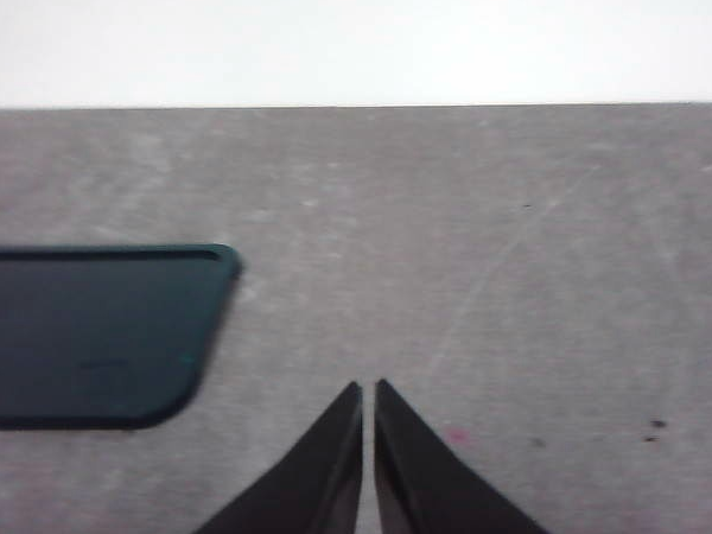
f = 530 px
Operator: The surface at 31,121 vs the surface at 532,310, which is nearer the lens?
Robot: The surface at 532,310.
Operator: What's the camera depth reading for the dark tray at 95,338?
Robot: 31.6cm.
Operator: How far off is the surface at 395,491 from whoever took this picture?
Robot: 9.1cm.
